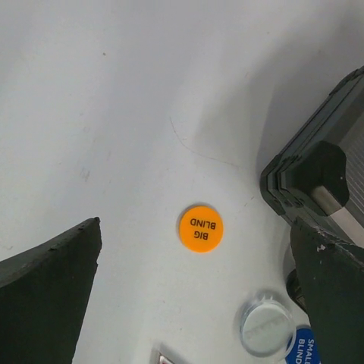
- How broad is the orange button seen at (200, 228)? Tell me briefly.
- Something like 4.9 cm.
- depth of the orange button seen at (200, 228)
Tell me briefly.
- Estimated at 34.6 cm.
